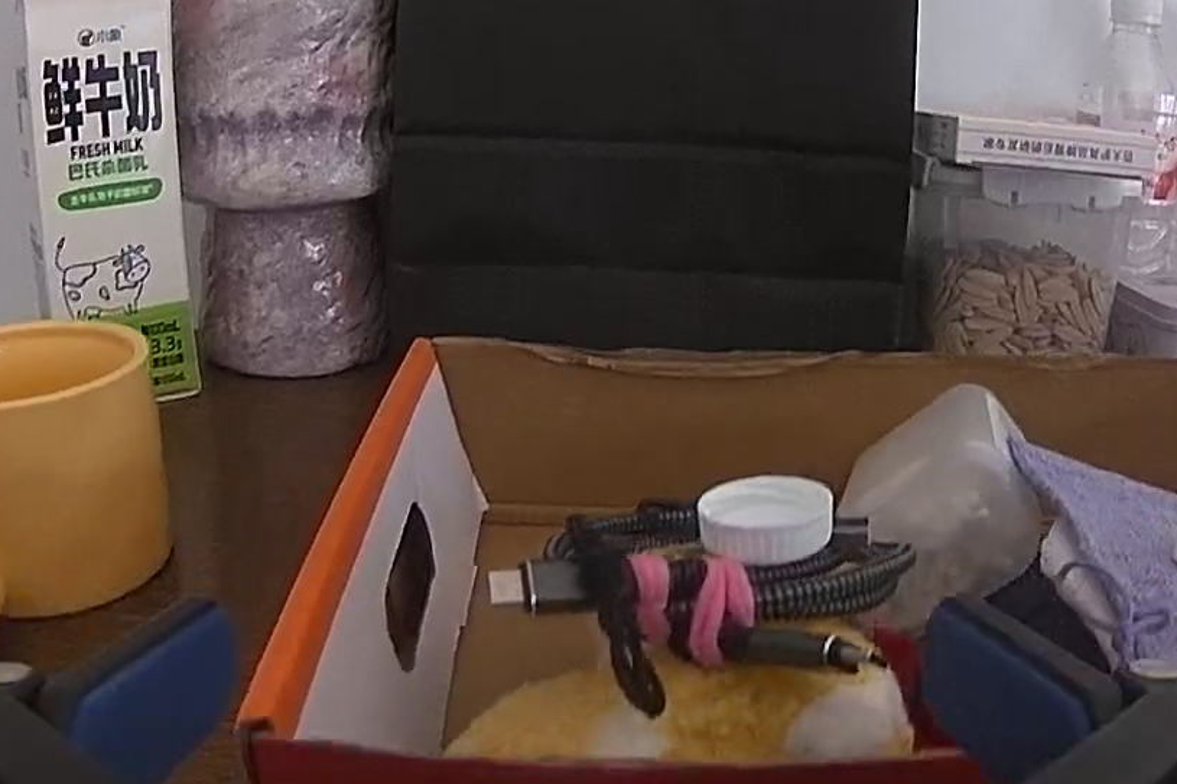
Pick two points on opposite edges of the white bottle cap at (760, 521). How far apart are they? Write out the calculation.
Actual size ≈ 3.0 cm
Edges: (699, 521), (832, 521)
Apparent size = 832 − 699 = 133 px
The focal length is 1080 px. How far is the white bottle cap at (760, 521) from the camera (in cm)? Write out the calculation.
Distance = focal length × actual size / apparent size = 1080 × 3.0 / 133 = 24.4 cm
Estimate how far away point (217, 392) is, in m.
0.530
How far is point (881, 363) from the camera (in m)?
0.375
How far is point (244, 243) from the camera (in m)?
0.537
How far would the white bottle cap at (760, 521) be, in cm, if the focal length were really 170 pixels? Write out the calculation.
Distance = focal length × actual size / apparent size = 170 × 3.0 / 133 = 3.8 cm
